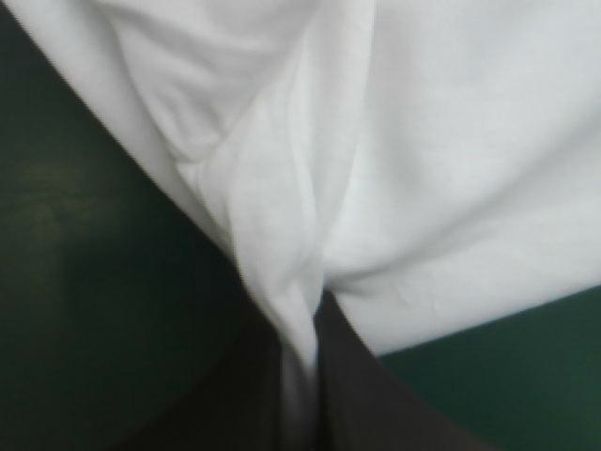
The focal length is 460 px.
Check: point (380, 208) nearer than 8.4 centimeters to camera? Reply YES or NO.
NO
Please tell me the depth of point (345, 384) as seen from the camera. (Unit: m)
0.08 meters
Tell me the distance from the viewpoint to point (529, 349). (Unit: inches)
5 inches
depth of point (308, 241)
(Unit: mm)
105 millimeters
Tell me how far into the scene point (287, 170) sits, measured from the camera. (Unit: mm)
104 millimeters
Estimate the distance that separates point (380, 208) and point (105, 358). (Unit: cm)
8 centimeters
